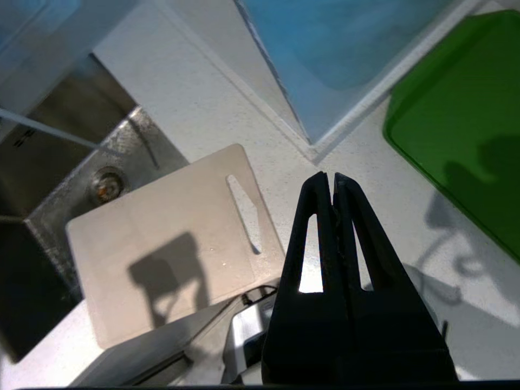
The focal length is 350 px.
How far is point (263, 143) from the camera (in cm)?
65.0
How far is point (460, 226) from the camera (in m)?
0.556
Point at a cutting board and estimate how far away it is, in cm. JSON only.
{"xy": [167, 243], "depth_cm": 64.3}
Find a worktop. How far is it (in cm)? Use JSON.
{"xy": [188, 97], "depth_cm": 71.8}
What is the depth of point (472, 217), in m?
0.551
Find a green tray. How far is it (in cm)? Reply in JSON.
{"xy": [519, 141], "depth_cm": 55.6}
